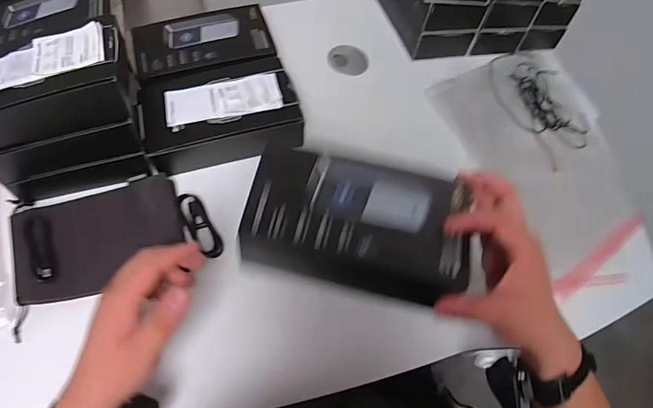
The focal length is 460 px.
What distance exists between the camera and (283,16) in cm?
66.3

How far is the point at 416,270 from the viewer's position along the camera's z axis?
338mm

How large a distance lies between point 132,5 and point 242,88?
0.971m

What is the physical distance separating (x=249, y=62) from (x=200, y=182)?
161 mm

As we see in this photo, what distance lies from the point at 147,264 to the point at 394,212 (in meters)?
0.197

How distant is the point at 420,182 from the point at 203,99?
0.882 feet

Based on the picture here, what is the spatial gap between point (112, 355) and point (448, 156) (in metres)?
0.460

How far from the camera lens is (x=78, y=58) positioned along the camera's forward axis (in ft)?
1.176

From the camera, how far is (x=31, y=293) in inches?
16.28

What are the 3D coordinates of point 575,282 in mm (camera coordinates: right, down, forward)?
(338, 91, 534)

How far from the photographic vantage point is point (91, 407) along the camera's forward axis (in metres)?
0.295

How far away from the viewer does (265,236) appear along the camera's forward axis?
34.0 cm

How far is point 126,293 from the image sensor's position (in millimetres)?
315

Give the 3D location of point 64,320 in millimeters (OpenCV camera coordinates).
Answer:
(-287, 130, 436)

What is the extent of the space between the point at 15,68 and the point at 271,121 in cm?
28.1

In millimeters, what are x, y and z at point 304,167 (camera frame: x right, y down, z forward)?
(-17, -29, 365)

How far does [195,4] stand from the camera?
4.820 feet

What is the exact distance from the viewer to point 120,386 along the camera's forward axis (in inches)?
11.85
